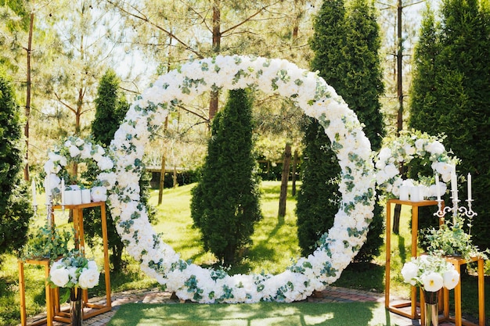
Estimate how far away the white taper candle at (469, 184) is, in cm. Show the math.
Opposite edges: (469, 173), (469, 200)
Real span: about 26.9 cm
Apparent span = 200 - 173 = 27 px
Focal length: about 450 px
Distance = focal length * real span / apparent span = 450 * 26.9 / 27 = 448.3 cm
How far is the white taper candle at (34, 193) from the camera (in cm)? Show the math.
Opposite edges: (33, 178), (35, 209)
Real span: about 32.2 cm
Apparent span = sqrt((35 - 33)^2 + (209 - 178)^2) = 31 px
Distance = focal length * real span / apparent span = 450 * 32.2 / 31 = 467.4 cm
